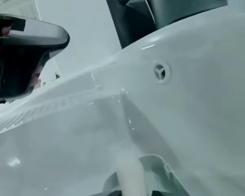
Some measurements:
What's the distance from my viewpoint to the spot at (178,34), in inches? 6.5 in
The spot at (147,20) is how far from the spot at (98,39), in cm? 55.8 cm
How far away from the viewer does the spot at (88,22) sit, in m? 0.420 m
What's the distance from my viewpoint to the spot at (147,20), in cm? 82.2 cm
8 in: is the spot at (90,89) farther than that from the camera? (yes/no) yes
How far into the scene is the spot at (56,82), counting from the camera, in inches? 14.1 in
